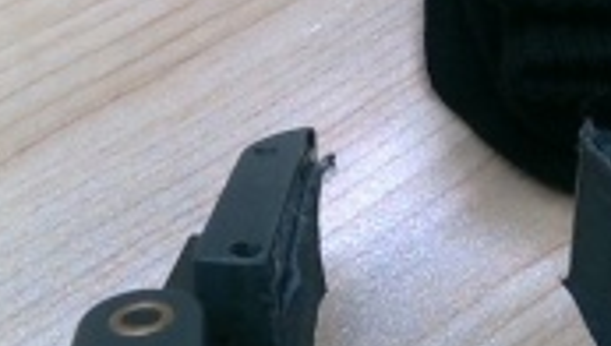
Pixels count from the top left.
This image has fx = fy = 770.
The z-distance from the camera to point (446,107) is 13.9 cm.
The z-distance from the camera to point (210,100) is 14.2 cm.
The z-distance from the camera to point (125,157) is 13.8 cm.
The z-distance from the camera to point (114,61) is 14.6 cm.
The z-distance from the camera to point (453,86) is 13.8 cm.
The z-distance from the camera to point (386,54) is 14.4 cm.
